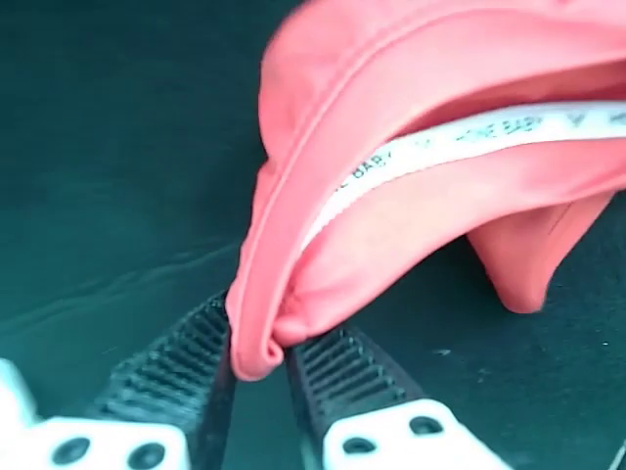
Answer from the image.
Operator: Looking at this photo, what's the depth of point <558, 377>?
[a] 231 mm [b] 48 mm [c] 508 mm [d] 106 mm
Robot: [a]
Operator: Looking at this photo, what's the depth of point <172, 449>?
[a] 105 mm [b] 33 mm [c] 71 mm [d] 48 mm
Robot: [c]
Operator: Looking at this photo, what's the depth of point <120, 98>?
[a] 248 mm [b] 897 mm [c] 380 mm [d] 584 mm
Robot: [a]
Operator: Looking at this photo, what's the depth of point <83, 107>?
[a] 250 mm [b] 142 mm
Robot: [a]
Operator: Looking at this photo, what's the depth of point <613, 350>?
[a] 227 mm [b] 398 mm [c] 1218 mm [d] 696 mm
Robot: [a]
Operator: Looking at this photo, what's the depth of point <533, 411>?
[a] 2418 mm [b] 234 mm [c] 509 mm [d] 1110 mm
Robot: [b]
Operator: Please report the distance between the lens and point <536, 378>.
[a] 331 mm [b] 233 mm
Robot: [b]
